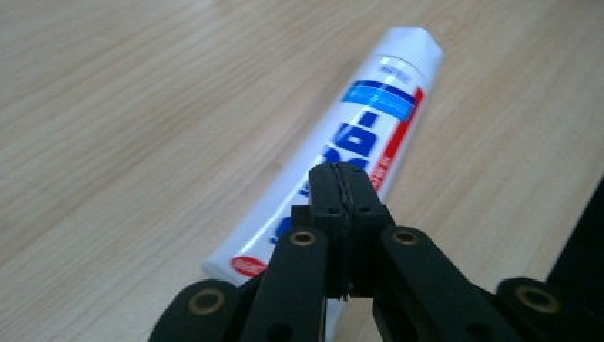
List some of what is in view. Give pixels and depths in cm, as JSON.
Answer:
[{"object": "tube", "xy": [371, 116], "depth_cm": 14.5}]

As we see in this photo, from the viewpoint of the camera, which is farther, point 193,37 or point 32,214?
point 193,37

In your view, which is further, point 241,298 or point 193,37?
point 193,37

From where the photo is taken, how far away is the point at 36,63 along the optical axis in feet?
0.58

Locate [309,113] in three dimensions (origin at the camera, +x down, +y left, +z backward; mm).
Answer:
(-33, -5, -178)

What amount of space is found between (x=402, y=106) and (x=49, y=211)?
0.17m

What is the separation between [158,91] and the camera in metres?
0.17

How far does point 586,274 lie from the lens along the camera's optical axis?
0.504ft

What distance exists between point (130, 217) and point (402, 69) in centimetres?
15.0

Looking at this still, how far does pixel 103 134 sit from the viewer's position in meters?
0.16

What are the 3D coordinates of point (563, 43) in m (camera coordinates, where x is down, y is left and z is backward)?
(-0.092, -0.191, -0.222)

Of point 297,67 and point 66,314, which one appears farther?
point 297,67

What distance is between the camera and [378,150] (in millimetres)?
140

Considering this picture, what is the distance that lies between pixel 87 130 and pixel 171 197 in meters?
0.06

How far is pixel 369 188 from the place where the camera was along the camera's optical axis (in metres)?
0.09

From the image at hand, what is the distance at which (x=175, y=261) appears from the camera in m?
0.14

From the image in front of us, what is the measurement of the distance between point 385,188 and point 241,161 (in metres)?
0.07

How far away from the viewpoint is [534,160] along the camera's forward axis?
0.18 metres
